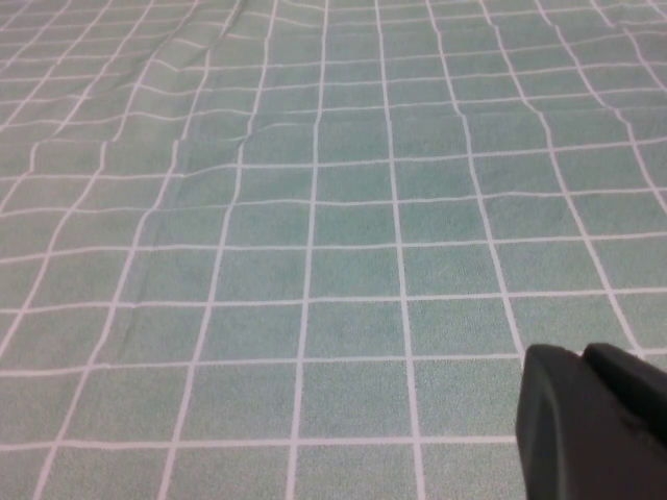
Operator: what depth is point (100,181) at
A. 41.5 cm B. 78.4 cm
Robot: A. 41.5 cm
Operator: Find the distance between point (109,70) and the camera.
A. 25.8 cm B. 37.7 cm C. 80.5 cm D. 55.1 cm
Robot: D. 55.1 cm
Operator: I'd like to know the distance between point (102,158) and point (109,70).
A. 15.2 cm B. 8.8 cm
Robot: A. 15.2 cm
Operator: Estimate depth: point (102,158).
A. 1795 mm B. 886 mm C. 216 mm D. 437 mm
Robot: D. 437 mm
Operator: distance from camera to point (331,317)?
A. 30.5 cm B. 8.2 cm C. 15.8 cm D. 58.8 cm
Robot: A. 30.5 cm
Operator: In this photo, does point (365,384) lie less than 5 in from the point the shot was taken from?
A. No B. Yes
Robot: A. No
